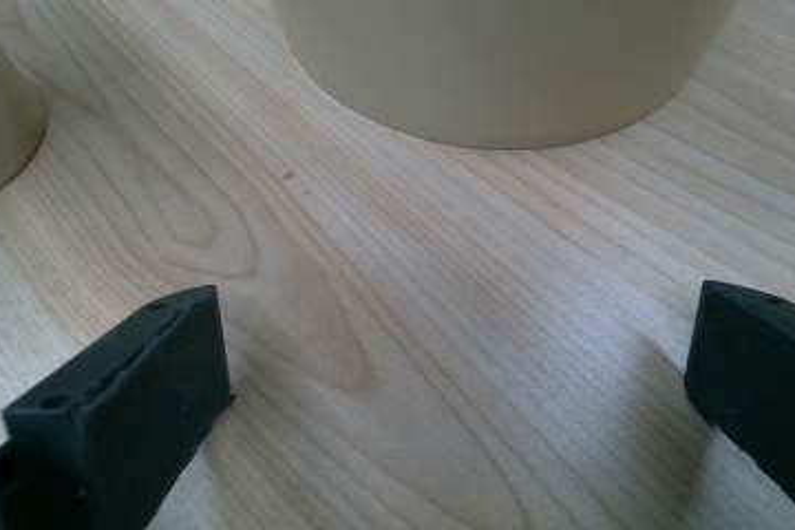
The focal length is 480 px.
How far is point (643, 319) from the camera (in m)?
0.103
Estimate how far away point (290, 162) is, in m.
0.121
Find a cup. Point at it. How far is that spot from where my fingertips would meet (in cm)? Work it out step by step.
Where the fingertips would meet: at (452, 292), depth: about 11.2 cm
Cup: at (471, 71), depth: about 10.4 cm
Forward = object depth - fingertip depth = 10.4 - 11.2 = -0.8 cm
Right of the fingertips: about 0.4 cm
Down from the fingertips: about -4.9 cm
Distance = sqrt(forward^2 + right^2 + down^2) = sqrt((-0.8)^2 + 0.4^2 + (-4.9)^2) = 5.0 cm
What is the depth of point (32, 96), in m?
0.125
